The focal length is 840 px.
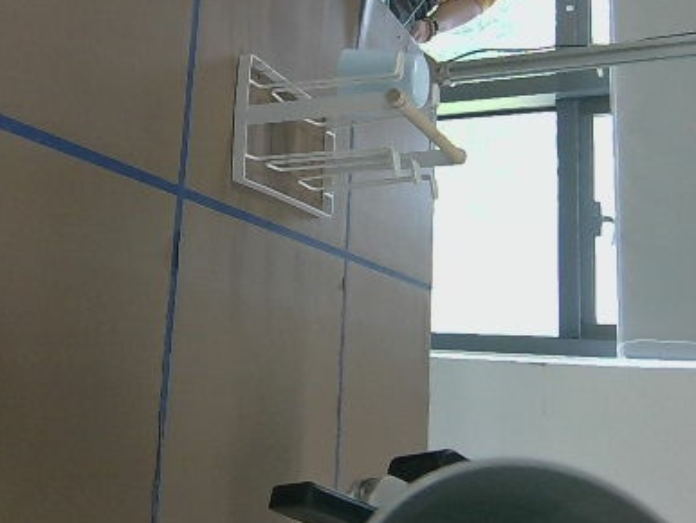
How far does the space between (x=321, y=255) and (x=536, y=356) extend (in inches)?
70.33

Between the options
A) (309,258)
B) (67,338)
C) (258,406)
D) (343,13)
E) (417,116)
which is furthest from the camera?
(343,13)

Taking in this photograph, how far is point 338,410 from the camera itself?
42.48 inches

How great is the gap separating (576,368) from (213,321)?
1.937 meters

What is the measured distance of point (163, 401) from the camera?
71.7 centimetres

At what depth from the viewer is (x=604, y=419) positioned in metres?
2.497

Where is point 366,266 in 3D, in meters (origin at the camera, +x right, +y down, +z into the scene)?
(0.026, 0.006, 1.181)

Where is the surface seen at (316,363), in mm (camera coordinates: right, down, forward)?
(-39, 122, 1019)

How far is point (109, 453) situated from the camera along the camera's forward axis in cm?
64.8

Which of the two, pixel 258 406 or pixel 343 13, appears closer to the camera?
pixel 258 406

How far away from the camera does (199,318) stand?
770 millimetres

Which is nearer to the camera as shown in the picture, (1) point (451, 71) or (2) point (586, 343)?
(1) point (451, 71)

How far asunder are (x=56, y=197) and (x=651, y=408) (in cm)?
218.6

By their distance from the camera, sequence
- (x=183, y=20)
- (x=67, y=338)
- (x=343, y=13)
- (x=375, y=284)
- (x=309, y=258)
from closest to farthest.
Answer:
1. (x=67, y=338)
2. (x=183, y=20)
3. (x=309, y=258)
4. (x=343, y=13)
5. (x=375, y=284)

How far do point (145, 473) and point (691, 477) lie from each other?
6.754 feet

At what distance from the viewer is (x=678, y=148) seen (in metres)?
2.527

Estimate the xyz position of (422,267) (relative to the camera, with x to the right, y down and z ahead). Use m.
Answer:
(0.124, 0.010, 1.431)

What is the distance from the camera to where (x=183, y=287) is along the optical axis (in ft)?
2.439

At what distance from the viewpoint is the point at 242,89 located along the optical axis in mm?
837

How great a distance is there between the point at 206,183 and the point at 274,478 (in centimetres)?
34.0

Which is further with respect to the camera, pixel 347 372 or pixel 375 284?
pixel 375 284

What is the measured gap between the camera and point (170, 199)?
72.4 centimetres

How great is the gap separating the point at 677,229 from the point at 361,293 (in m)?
1.642
